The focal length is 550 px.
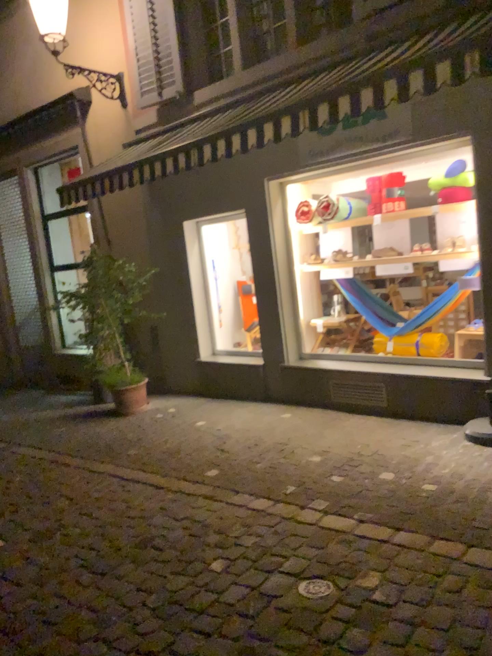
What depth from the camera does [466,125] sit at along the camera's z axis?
4348 millimetres

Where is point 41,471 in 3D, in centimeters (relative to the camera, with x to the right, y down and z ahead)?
(-183, 135, 494)

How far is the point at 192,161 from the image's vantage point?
4.80 meters

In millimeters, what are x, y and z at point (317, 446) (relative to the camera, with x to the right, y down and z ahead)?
(605, 1038, 4562)

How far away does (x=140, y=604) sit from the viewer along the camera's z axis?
272 cm

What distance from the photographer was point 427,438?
14.3 feet

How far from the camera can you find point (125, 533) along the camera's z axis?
3.53 metres

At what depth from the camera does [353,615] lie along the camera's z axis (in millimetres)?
2457

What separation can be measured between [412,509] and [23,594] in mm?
2255

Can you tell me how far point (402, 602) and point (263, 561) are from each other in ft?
2.55

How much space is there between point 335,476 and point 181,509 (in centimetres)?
111

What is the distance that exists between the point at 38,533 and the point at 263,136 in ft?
10.7

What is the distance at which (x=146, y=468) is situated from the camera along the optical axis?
15.2ft

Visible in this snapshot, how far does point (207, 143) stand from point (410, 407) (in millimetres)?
2922

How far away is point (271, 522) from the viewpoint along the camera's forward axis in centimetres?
341

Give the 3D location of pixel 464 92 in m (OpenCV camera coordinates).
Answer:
(1.69, -1.77, 4.25)

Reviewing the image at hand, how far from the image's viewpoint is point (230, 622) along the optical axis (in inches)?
98.3
